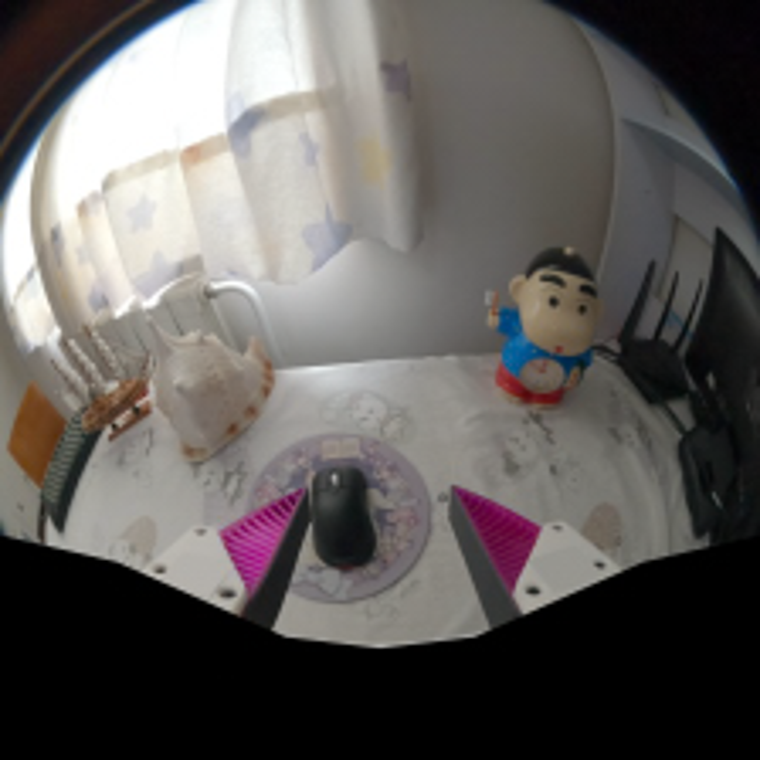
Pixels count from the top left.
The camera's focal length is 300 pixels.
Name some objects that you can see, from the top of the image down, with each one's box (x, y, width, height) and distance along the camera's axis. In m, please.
- cartoon boy figurine: [489, 248, 112, 159]; 0.288 m
- large white seashell: [149, 319, 126, 142]; 0.334 m
- round purple mouse pad: [251, 434, 180, 170]; 0.331 m
- black computer mouse: [312, 465, 65, 105]; 0.268 m

